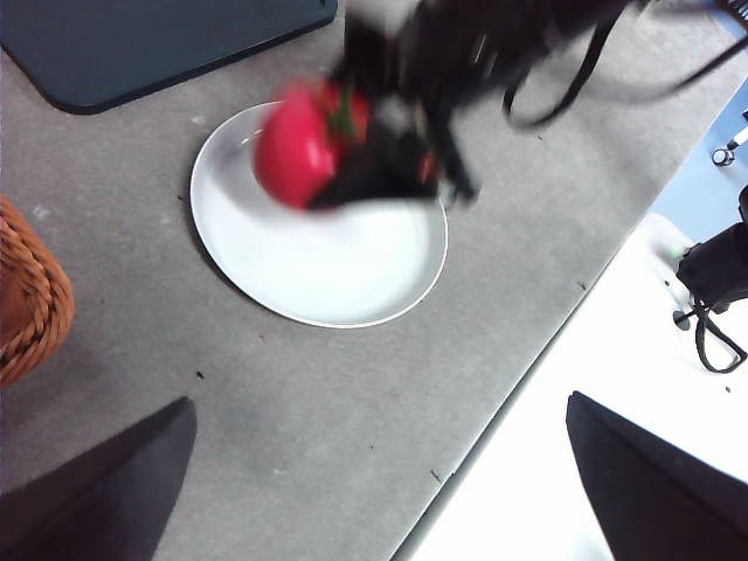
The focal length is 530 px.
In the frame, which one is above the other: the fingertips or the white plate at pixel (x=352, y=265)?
The white plate at pixel (x=352, y=265).

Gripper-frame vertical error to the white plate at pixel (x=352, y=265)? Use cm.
5.2cm down.

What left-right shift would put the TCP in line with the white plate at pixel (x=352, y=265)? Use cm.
2.3cm left.

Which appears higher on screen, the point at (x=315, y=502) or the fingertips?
The fingertips.

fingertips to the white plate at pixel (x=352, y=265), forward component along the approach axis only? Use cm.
Around 25.5cm.

